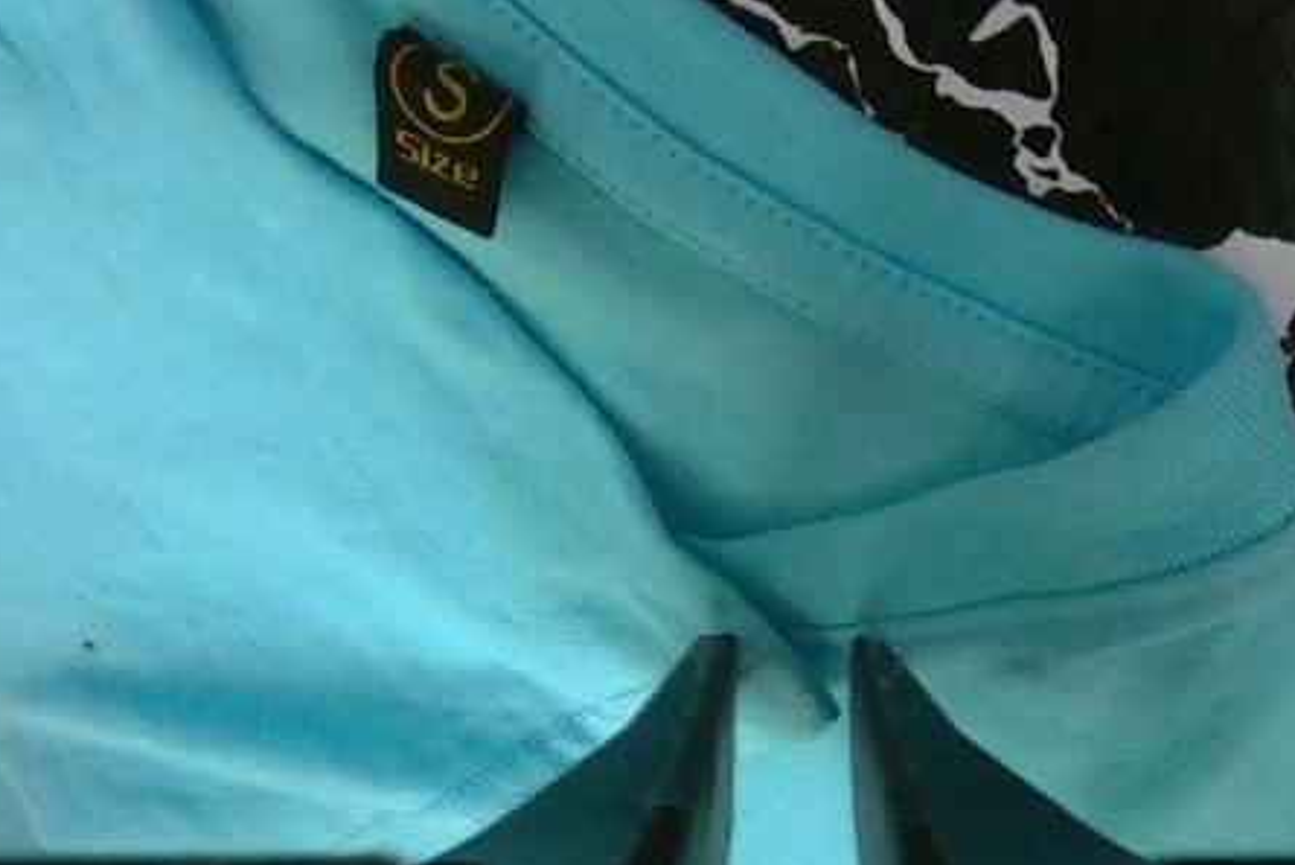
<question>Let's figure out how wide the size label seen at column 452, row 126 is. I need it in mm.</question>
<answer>It's about 16 millimeters across.</answer>
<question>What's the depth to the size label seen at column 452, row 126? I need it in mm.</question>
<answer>Approximately 115 millimeters.</answer>
